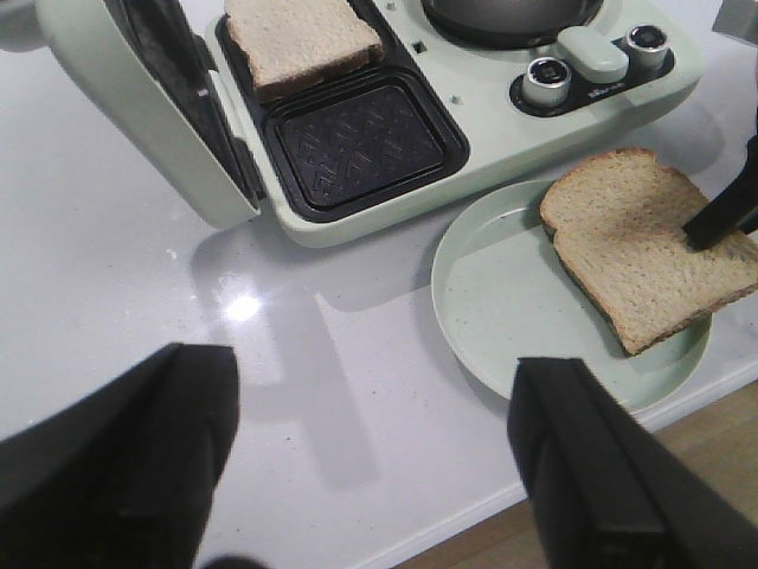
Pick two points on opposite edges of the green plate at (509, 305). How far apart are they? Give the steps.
True size ≈ 17.6 cm
Edge pixels: (451, 226), (655, 401)
Size in the image = √((655 − 451)² + (401 − 226)²) = 269 px
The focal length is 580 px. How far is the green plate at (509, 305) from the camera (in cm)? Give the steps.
Distance = focal length × true size / size in the image = 580 × 17.6 / 269 = 37.9 cm
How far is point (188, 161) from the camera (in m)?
0.295
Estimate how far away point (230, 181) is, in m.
0.318
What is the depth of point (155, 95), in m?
0.257
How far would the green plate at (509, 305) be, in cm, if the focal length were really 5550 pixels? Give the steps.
Distance = focal length × true size / size in the image = 5550 × 17.6 / 269 = 363.1 cm
